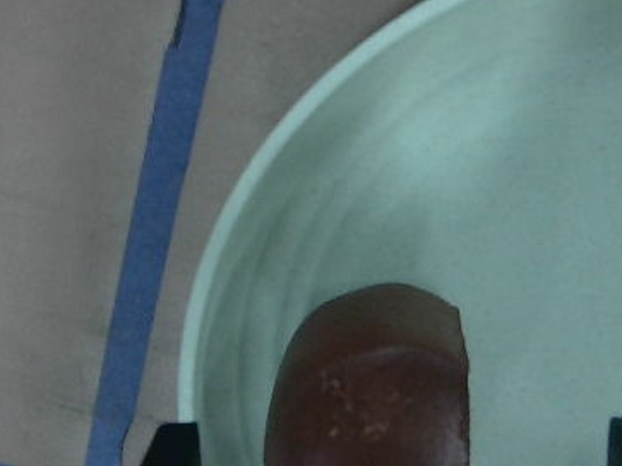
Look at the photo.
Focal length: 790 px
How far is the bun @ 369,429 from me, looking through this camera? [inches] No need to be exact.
6

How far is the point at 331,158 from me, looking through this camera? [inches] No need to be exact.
6

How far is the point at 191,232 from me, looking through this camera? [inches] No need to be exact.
7

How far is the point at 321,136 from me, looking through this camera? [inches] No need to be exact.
6

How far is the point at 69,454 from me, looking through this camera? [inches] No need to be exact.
8

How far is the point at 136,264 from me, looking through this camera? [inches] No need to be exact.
7

